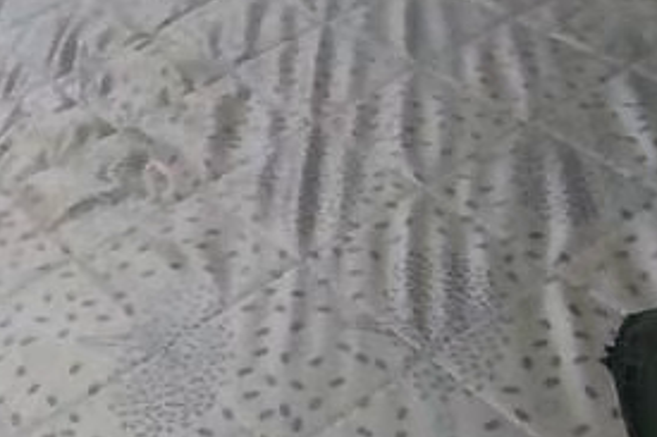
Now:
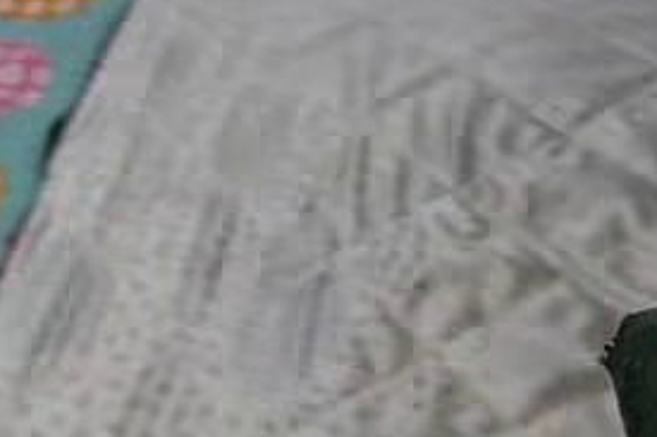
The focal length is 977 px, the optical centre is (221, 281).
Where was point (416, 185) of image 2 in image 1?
[24, 78]
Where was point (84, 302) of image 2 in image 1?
out of view
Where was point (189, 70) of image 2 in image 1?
out of view
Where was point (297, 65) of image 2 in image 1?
out of view
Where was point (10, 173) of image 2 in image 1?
out of view
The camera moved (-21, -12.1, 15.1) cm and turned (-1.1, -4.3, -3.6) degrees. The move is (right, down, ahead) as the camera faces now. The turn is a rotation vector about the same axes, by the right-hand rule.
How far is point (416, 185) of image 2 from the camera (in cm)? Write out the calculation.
Same point in image 1: (24, 78)
Lens distortion: small
Corrected for the turn = (24, 78) rotated by (1.1, 4.3, 3.6) degrees = (112, 51)
Shift in x = 112 − 416 = -304 px
Pixels from centre = 112 − 221 = -109 px
Depth = (focal length × move right − pixels from centre × move ahead) ÷ shift = (977 × (-21) − (-109) × 15.1) ÷ (-304) = (-20517 − (-1645.9)) ÷ (-304) = -18871.1 ÷ (-304) = 62.1 cm
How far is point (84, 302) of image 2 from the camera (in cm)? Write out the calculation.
Same point in image 1: out of view, so can't triangulate
Estimated depth ≈ 58.8 cm
